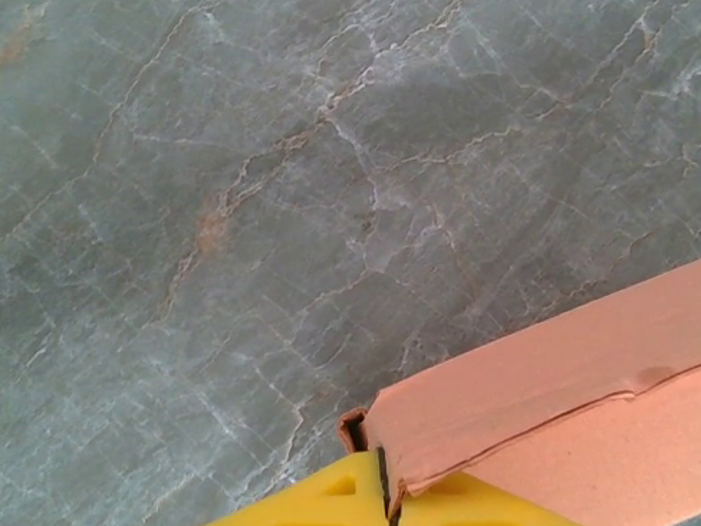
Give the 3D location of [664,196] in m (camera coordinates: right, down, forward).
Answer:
(0.128, -0.027, 0.223)

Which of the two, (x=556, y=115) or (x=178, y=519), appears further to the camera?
(x=556, y=115)

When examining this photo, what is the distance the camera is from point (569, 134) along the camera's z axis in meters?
0.225

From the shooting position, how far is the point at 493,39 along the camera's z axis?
0.228 metres

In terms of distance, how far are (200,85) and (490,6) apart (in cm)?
12.1

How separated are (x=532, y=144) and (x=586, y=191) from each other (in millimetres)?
29

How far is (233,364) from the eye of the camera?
205mm

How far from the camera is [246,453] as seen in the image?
0.201 metres

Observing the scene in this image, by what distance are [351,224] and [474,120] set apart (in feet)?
0.215

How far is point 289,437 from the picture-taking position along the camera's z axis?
20.2 cm

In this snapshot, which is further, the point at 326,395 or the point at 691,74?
the point at 691,74

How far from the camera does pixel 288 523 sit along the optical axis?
70mm

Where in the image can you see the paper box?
(624,393)

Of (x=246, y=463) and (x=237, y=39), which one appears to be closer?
(x=246, y=463)

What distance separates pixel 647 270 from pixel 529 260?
49mm

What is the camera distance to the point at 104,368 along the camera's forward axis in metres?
0.202

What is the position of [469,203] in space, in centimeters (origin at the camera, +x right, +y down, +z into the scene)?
(4.6, -2.3, 21.8)

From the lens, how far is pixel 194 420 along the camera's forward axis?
0.201 m
